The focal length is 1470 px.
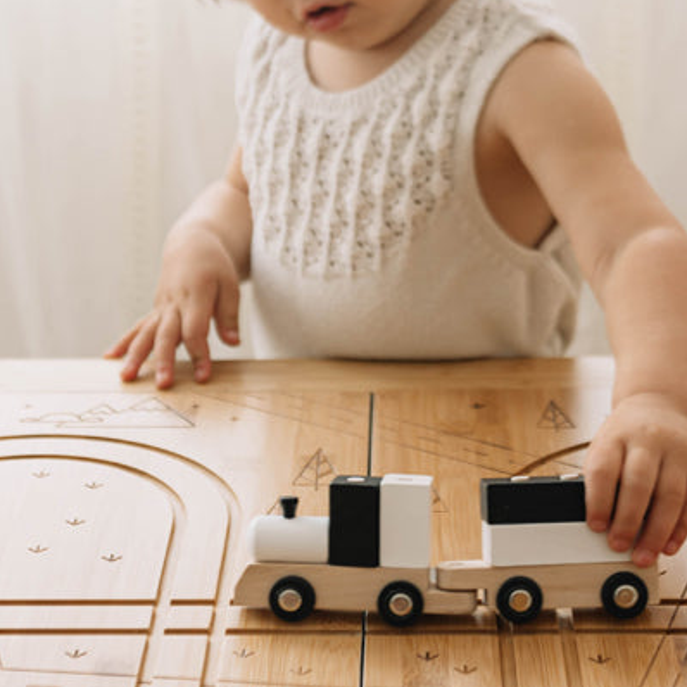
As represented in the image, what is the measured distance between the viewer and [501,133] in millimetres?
980

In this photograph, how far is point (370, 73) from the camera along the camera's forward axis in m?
1.05

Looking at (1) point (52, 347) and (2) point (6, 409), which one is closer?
(2) point (6, 409)

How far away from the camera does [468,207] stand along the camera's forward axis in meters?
1.01

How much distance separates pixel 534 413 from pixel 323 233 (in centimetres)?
26

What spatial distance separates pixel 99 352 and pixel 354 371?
856 mm

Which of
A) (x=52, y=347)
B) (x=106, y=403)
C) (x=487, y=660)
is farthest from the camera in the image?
(x=52, y=347)

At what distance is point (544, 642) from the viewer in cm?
65

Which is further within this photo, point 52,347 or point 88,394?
point 52,347

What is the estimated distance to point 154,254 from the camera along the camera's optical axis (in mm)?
1703

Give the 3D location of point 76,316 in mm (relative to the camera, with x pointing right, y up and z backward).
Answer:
(-317, 32, -1745)

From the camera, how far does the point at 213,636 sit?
2.15 feet

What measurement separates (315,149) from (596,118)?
0.75 feet

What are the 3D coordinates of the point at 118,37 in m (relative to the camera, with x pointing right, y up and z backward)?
(-0.25, 0.34, -1.62)

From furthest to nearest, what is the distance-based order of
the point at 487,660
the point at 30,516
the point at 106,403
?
the point at 106,403 → the point at 30,516 → the point at 487,660

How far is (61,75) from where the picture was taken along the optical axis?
1.65 metres

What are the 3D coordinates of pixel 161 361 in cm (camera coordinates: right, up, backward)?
(-12, -1, -95)

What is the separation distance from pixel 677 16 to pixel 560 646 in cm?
112

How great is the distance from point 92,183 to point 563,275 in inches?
30.7

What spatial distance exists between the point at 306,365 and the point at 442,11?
27 centimetres

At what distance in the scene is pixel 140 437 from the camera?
857 mm

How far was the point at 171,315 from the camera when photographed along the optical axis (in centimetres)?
100

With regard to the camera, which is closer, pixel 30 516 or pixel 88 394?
pixel 30 516
